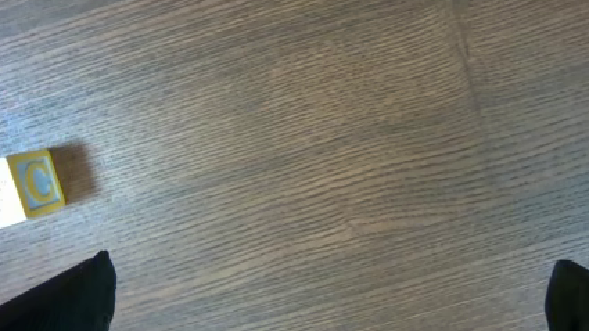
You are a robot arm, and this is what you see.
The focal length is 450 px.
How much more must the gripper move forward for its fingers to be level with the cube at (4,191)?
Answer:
9.0 cm
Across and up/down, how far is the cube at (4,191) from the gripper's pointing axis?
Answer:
left: 14.3 cm and down: 3.9 cm
